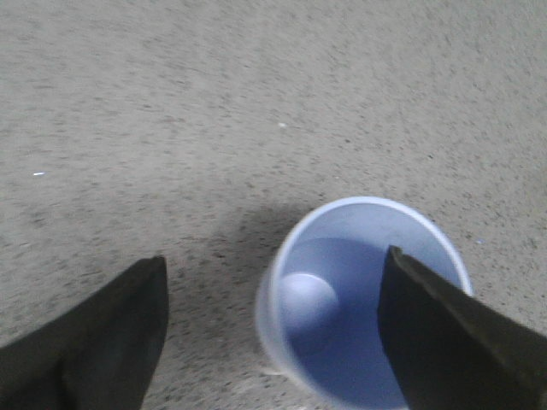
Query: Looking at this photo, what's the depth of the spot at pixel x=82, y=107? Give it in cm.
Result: 27.1 centimetres
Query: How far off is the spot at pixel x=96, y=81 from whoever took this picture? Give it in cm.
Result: 27.9 centimetres
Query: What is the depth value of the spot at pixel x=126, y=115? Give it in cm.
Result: 27.5 centimetres
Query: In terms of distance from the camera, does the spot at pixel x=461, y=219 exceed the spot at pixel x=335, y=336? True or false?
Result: true
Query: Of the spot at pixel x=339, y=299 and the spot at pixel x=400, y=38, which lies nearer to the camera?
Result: the spot at pixel x=339, y=299
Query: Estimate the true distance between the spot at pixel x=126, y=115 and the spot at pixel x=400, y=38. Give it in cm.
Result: 22.6 centimetres
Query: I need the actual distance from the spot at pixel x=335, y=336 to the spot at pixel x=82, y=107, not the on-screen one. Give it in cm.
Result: 21.2 centimetres
